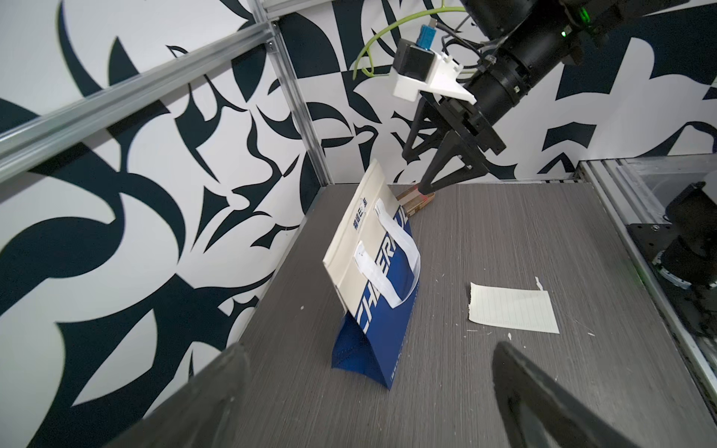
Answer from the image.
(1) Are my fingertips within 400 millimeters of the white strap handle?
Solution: yes
